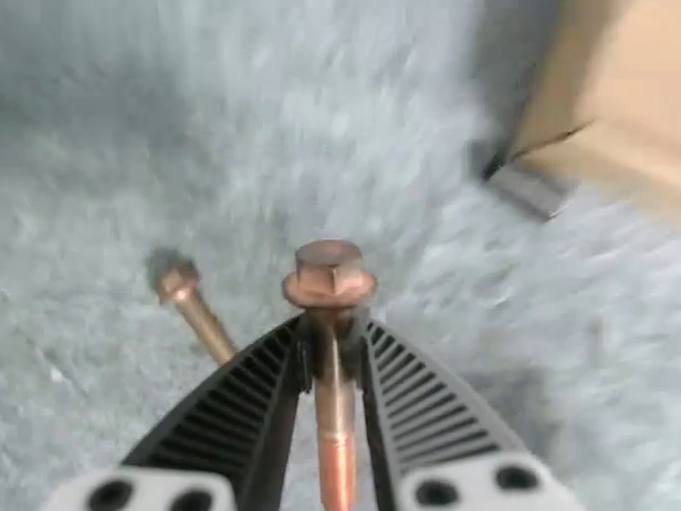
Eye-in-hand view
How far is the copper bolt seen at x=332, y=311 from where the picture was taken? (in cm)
12.0
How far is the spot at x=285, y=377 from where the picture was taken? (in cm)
10.8
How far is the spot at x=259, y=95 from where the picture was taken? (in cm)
20.5
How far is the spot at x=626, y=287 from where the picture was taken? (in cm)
23.3
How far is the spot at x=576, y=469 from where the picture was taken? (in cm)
23.6
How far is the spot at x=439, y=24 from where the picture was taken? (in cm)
20.9
